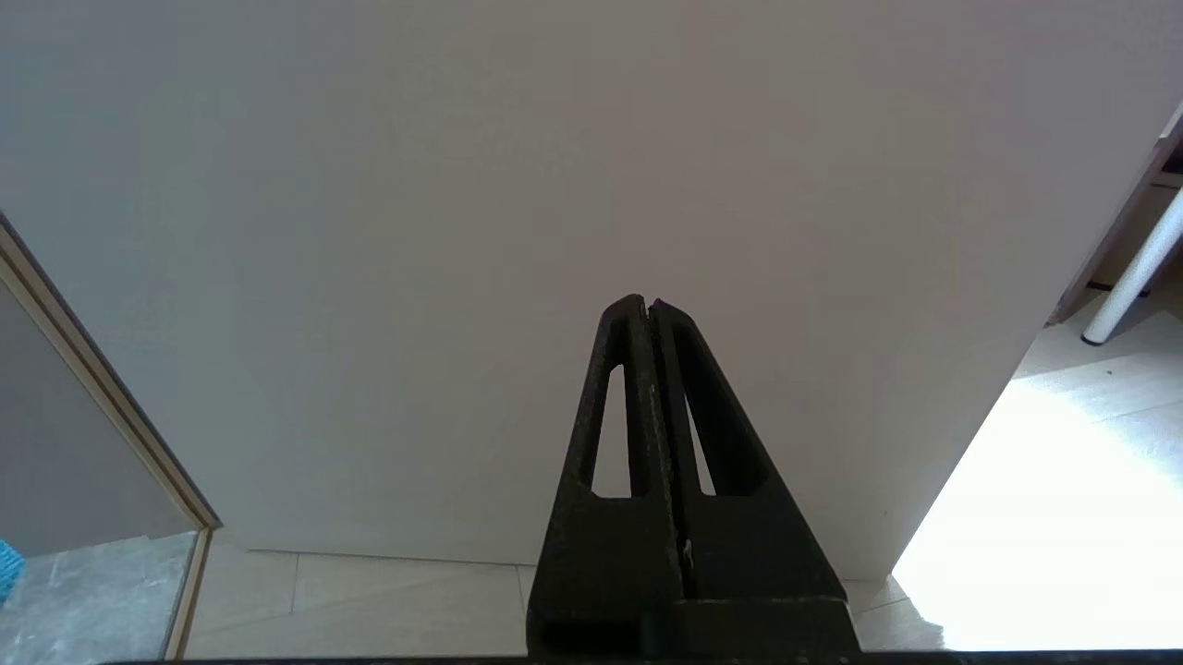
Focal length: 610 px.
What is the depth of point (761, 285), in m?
0.53
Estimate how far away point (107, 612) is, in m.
0.85
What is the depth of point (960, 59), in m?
0.40
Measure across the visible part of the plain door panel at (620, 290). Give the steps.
Physical size: about 90.4 cm
Endpoints: (61, 290), (1061, 290)
Size in pixels = 1061 - 61 = 1000 px
